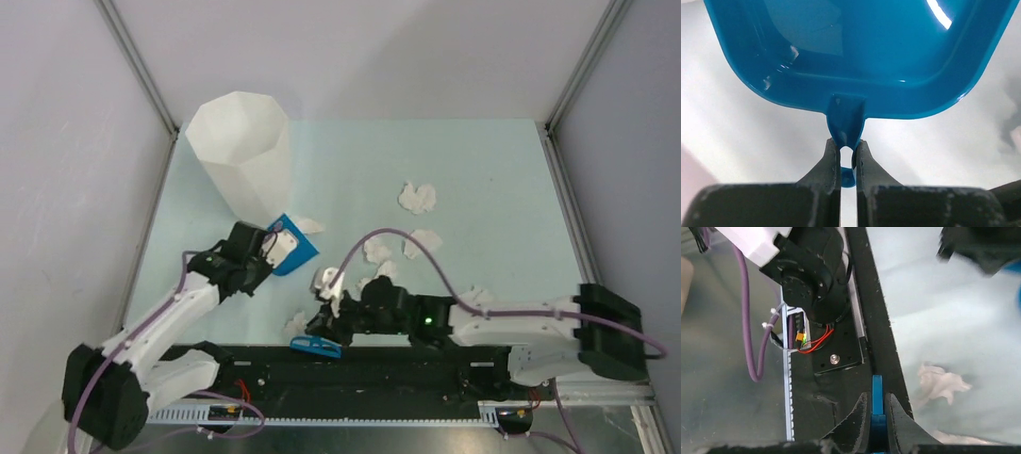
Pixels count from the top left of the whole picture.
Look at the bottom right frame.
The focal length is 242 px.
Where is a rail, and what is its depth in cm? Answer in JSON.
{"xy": [878, 333], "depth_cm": 35.9}
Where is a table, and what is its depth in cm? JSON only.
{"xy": [958, 333], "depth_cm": 32.8}
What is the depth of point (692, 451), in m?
0.338
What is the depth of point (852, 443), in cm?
7.7
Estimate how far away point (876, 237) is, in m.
0.423
